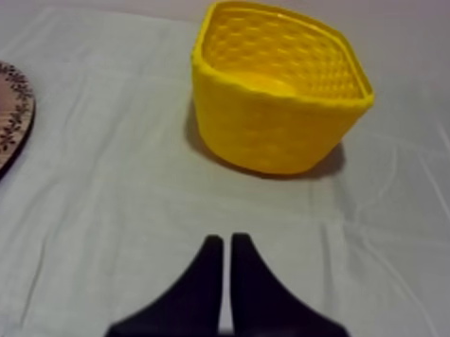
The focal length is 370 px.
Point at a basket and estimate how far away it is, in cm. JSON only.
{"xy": [294, 109], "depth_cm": 30.1}
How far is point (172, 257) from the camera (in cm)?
29.2
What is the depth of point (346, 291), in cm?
30.2
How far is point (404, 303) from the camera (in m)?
0.303
